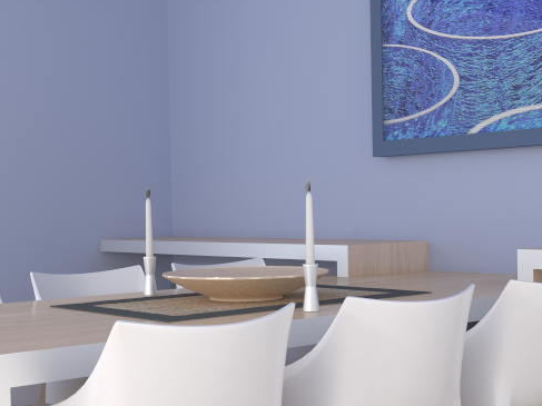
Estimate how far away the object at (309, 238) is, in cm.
257.7
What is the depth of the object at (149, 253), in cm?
316.7
